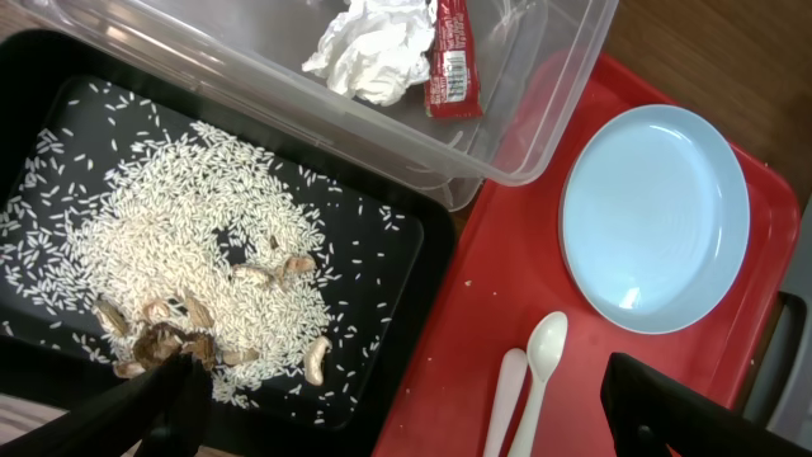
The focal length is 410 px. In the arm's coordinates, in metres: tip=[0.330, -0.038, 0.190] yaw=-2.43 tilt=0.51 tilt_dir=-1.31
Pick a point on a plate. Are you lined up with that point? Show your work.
Plate: pixel (655, 208)
Spot straight below the gripper: (336, 277)
Offset right in the image ≈ 0.270 m
Offset up in the image ≈ 0.053 m
Image right, in the arm's axes = (cos(yaw), sin(yaw)) = (cos(-2.43), sin(-2.43)) = (-0.757, -0.653)
Image up, in the arm's axes = (-sin(yaw), cos(yaw)) = (0.653, -0.757)
Move = offset right × image right + offset up × image up = 0.270 × (-0.757, -0.653) + 0.053 × (0.653, -0.757) = (-0.170, -0.216) m
Goal = tip + move = (0.330, -0.038) + (-0.170, -0.216) = (0.160, -0.254) m
Length of the move = √((-0.170)² + (-0.216)²) = 0.275 m
Lined up (within 0.02 m)? 0.275 ≥ 0.02, so no
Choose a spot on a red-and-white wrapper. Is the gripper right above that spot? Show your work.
Red-and-white wrapper: pixel (452, 86)
Spot straight below the gripper: (336, 277)
Offset right in the image ≈ 0.073 m
Offset up in the image ≈ 0.131 m
Image right, in the arm's axes = (cos(yaw), sin(yaw)) = (cos(-2.43), sin(-2.43)) = (-0.757, -0.653)
Image up, in the arm's axes = (-sin(yaw), cos(yaw)) = (0.653, -0.757)
Move = offset right × image right + offset up × image up = 0.073 × (-0.757, -0.653) + 0.131 × (0.653, -0.757) = (0.030, -0.147) m
Goal = tip + move = (0.330, -0.038) + (0.030, -0.147) = (0.360, -0.185) m
Length of the move = √(0.030² + (-0.147)²) = 0.150 m
Lined up (within 0.02 m)? 0.150 ≥ 0.02, so no
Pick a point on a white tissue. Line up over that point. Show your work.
White tissue: pixel (371, 61)
Spot straight below the gripper: (336, 277)
Offset right in the image ≈ 0.018 m
Offset up in the image ≈ 0.140 m
Image right, in the arm's axes = (cos(yaw), sin(yaw)) = (cos(-2.43), sin(-2.43)) = (-0.757, -0.653)
Image up, in the arm's axes = (-sin(yaw), cos(yaw)) = (0.653, -0.757)
Move = offset right × image right + offset up × image up = 0.018 × (-0.757, -0.653) + 0.140 × (0.653, -0.757) = (0.078, -0.118) m
Goal = tip + move = (0.330, -0.038) + (0.078, -0.118) = (0.408, -0.156) m
Length of the move = √(0.078² + (-0.118)²) = 0.141 m
Lined up before moving (within 0.02 m)? 0.141 ≥ 0.02, so no
